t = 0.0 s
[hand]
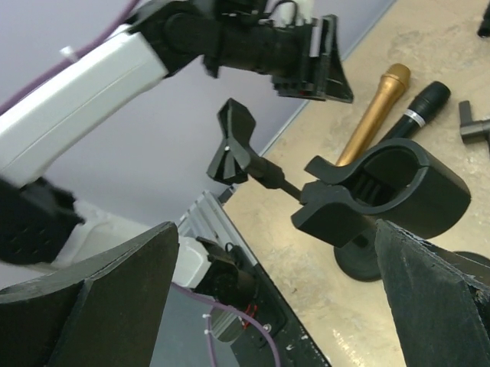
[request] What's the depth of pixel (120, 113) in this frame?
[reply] About 25.6 inches
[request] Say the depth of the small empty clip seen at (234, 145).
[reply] About 11.5 inches
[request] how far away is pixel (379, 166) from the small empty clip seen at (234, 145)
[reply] About 5.6 inches
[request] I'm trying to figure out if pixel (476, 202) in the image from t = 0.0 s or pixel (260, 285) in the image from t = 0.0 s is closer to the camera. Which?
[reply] Pixel (476, 202) in the image from t = 0.0 s
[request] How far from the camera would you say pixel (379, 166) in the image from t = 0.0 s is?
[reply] About 7.1 inches
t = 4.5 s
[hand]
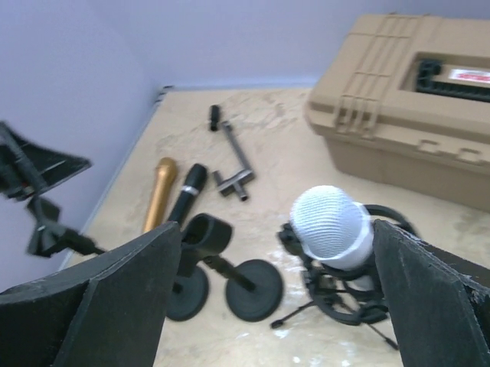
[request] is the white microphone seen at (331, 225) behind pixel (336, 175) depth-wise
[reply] No
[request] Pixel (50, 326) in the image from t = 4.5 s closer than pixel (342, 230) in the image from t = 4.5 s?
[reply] Yes
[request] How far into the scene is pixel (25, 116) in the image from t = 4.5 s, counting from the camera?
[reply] About 30.2 inches
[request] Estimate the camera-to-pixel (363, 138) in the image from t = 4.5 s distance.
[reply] About 18.5 inches
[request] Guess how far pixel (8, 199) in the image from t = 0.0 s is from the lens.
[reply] About 12.4 inches
